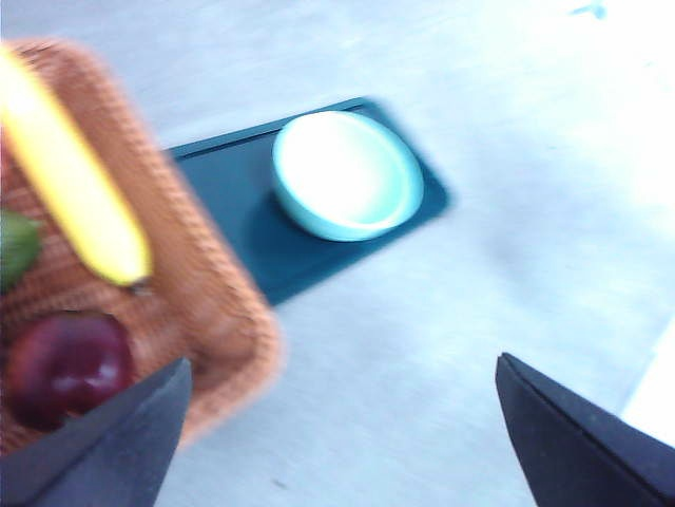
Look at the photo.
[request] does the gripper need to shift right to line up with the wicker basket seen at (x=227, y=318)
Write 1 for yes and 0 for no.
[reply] 0
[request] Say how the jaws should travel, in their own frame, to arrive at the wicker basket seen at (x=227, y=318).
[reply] left by 77 mm; down by 75 mm; forward by 168 mm
